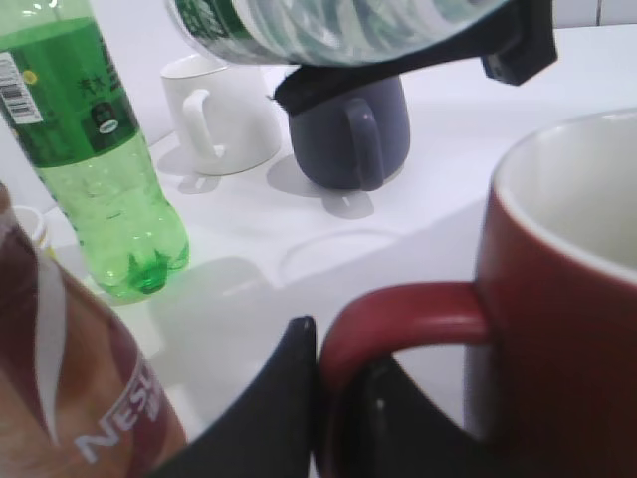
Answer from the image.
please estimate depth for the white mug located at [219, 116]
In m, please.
0.395 m
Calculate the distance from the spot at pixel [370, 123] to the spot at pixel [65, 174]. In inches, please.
6.8 in
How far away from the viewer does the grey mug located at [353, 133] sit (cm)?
30.7 cm
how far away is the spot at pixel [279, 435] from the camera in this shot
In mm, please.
71 mm
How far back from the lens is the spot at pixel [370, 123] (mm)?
304 mm
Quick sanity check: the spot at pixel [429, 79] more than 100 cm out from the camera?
nope
